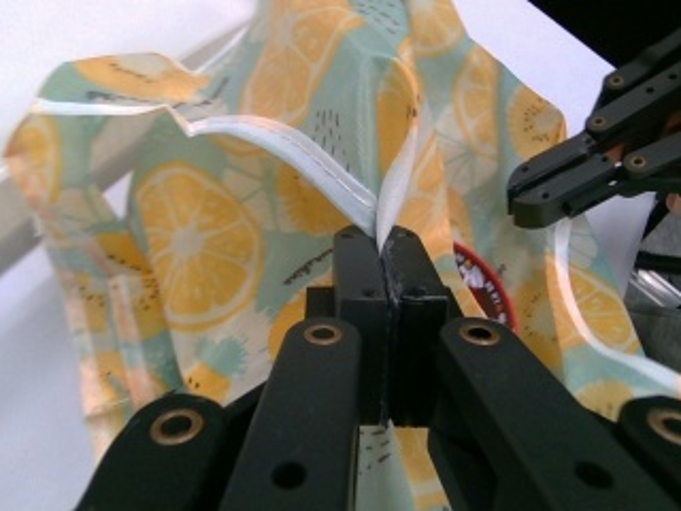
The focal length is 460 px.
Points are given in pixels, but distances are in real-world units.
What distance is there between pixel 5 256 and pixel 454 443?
7.83 inches

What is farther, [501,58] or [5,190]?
[501,58]

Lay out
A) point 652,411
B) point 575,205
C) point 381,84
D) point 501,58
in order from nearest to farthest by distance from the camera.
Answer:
1. point 652,411
2. point 381,84
3. point 575,205
4. point 501,58

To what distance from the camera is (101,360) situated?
17.8 centimetres

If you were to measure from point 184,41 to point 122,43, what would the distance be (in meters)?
0.035

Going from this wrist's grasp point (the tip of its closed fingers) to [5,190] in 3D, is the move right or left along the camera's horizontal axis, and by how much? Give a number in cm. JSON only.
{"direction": "left", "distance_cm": 13.5}

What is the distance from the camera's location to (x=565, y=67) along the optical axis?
407mm

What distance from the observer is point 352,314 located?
3.26 inches

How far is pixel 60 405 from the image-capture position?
0.175 metres

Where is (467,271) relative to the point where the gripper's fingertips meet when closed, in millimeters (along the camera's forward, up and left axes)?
(62, 0, -41)

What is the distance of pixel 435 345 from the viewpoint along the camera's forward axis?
0.085 m

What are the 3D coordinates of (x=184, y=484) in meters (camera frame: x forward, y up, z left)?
(0.050, -0.025, 0.017)

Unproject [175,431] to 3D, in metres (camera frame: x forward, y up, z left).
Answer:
(0.060, -0.023, 0.022)

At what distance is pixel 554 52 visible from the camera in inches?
16.20

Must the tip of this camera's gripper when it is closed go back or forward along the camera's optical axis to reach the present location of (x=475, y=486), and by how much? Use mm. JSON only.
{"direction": "back", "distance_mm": 45}

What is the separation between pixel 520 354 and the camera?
2.74 inches

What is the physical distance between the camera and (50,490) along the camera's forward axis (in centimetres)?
16.3

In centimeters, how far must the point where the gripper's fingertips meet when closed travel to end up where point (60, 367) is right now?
14.2

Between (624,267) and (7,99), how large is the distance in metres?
0.389

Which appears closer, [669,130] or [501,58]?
[669,130]

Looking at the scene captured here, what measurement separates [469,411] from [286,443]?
0.027 meters

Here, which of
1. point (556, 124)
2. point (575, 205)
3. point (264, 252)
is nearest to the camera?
point (264, 252)

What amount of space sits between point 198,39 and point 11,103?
111 millimetres

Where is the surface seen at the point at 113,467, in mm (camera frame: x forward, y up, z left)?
(51, -24, 26)

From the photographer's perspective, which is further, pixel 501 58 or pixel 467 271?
pixel 501 58

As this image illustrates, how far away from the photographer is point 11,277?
187 mm
